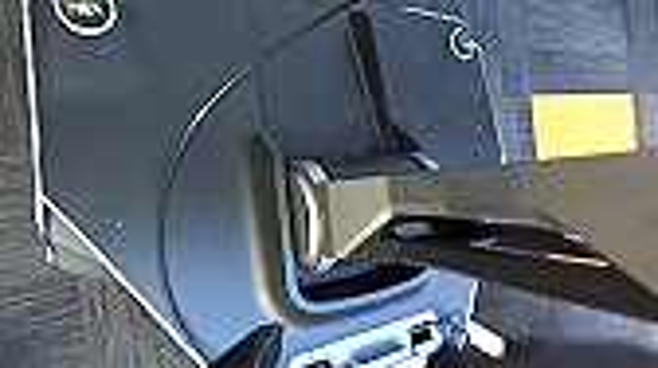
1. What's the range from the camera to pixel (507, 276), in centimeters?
20.3
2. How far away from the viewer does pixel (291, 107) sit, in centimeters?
47.9
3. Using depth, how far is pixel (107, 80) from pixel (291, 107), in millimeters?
215
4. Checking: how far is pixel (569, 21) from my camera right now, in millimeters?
1303
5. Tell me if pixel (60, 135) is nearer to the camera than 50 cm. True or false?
true
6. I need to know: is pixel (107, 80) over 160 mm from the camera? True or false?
true
